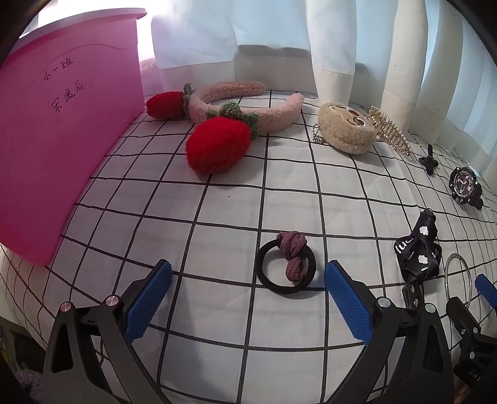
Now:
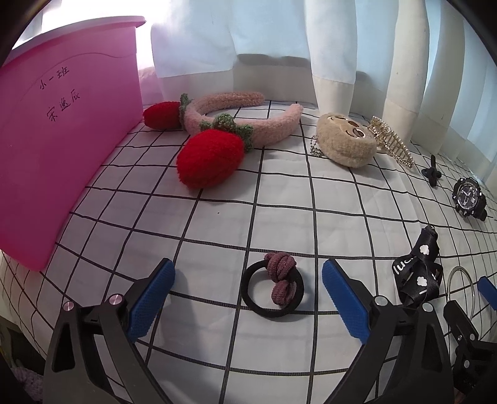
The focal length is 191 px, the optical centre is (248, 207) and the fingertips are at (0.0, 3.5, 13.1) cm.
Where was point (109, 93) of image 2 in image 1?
[112, 84]
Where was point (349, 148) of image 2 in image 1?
[351, 136]
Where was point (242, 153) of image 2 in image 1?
[249, 139]
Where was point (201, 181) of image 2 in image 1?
[211, 166]
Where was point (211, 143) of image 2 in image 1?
[220, 130]
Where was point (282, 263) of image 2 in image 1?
[295, 241]
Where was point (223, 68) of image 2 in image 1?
[224, 59]
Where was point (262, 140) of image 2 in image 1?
[267, 127]
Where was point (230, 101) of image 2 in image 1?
[232, 91]
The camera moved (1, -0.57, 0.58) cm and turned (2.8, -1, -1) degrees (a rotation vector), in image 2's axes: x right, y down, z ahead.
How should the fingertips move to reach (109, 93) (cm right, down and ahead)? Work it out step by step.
In image 1: (112, 84)
Lens distortion: too large to triangulate
Depth ≈ 16.0 cm
Right of the camera ≈ -17.6 cm
Down from the camera ≈ -14.4 cm
From the fingertips = (right, down, depth) - fingertips = (-17.6, -14.4, 16.0) - (0.0, 3.5, 13.1) = (-17.6, -17.9, 2.9) cm
Between the fingers? no
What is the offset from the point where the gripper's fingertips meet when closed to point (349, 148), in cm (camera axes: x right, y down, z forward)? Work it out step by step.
In image 1: (351, 136)
Lens distortion: too large to triangulate
Depth ≈ 15.7 cm
Right of the camera ≈ 9.6 cm
Down from the camera ≈ -5.6 cm
From the fingertips = (right, down, depth) - fingertips = (9.6, -5.6, 15.7) - (0.0, 3.5, 13.1) = (9.6, -9.1, 2.6) cm
Between the fingers? no
